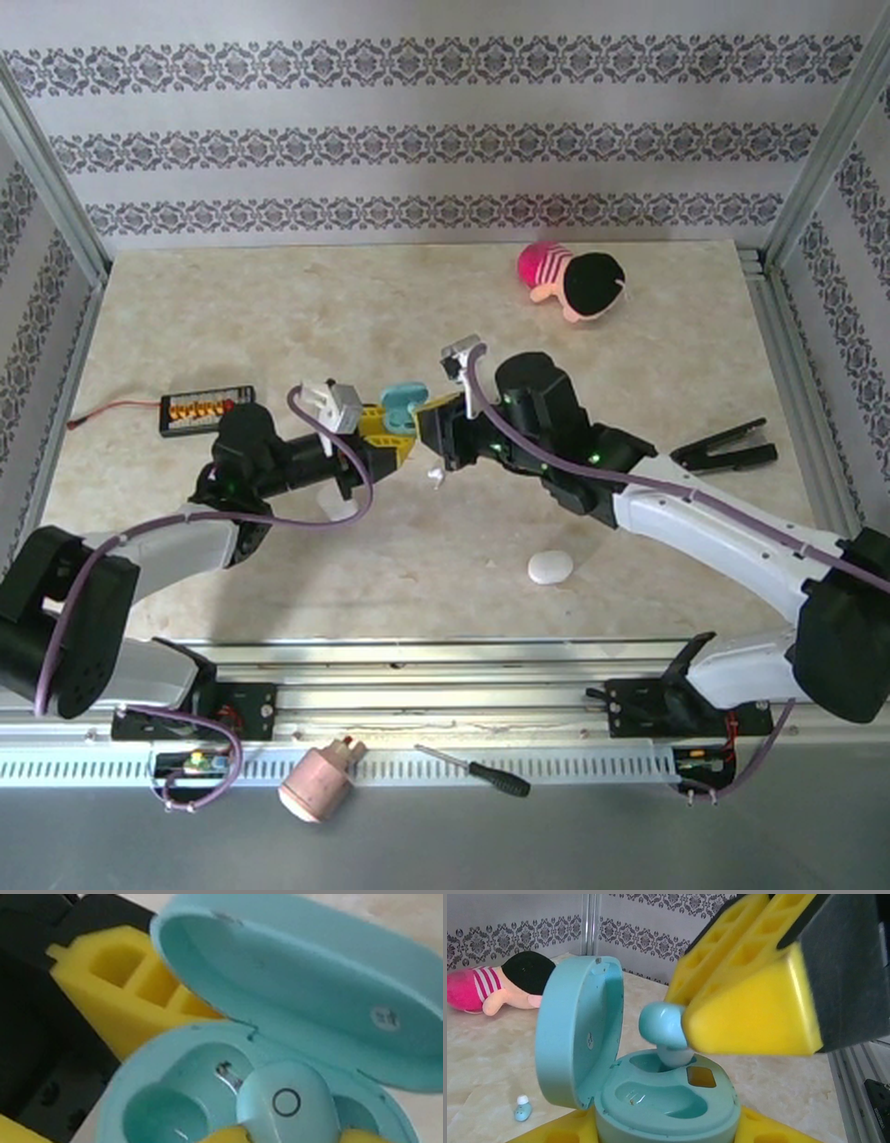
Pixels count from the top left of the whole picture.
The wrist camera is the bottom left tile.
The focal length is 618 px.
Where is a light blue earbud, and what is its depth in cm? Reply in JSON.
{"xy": [290, 1129], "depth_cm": 8.6}
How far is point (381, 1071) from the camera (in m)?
0.113
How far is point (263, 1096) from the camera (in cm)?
8.9
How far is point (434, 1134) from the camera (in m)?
0.308
